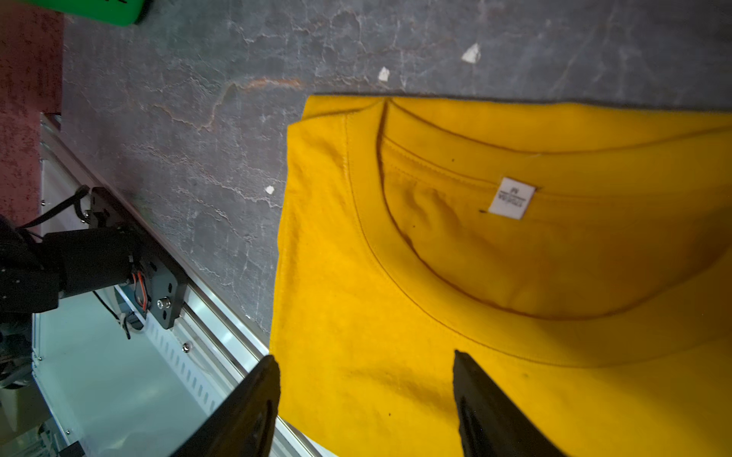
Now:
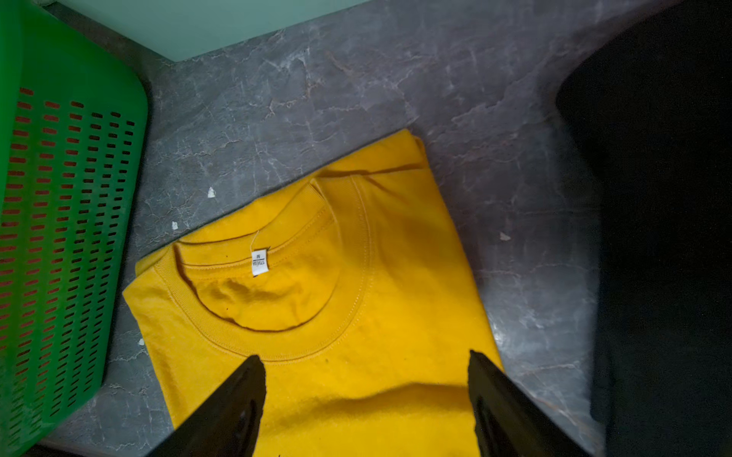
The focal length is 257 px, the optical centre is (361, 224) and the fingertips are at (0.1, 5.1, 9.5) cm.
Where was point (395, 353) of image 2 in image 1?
[651, 446]
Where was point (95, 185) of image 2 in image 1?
out of view
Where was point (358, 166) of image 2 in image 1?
out of view
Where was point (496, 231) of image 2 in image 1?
out of view
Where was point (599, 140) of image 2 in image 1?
out of view
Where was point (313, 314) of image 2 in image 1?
[547, 315]
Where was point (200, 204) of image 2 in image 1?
[442, 63]
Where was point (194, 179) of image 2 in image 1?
[456, 18]
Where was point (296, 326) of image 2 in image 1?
[501, 308]
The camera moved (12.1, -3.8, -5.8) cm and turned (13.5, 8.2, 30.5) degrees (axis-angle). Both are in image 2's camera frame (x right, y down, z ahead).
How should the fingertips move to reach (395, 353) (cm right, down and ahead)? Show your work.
In image 1: (651, 446)
Lens distortion: small
With the camera's turn undone = (651, 446) rotated by (-13.5, -8.2, -30.5) degrees = (696, 333)
Disparity in x = 696 - 395 = 301 px
Pixels from centre = 696 - 361 = 335 px
Depth = (focal length * move right - pixels from centre * move ahead) / disparity = (257 * 12.1 - 335 * (-5.8)) / 301 = (3109.7 - (-1943)) / 301 = 5052.7 / 301 = 16.8 cm
Right of the camera ≈ 2.2 cm
Down from the camera ≈ 7.9 cm
Offset = (right, down, depth) - fingertips = (2.2, 7.9, 16.8) - (0.1, 5.1, 9.5) = (2.1, 2.8, 7.3) cm
Would the fingertips close on that exact spot? no
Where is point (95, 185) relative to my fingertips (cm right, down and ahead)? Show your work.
In image 1: out of view, so can't triangulate
Estimated depth ≈ 19.4 cm
Right of the camera ≈ -20.2 cm
Down from the camera ≈ -2.7 cm
Offset = (right, down, depth) - fingertips = (-20.2, -2.7, 19.4) - (0.1, 5.1, 9.5) = (-20.3, -7.8, 9.9) cm
Would the fingertips close on that exact spot? no
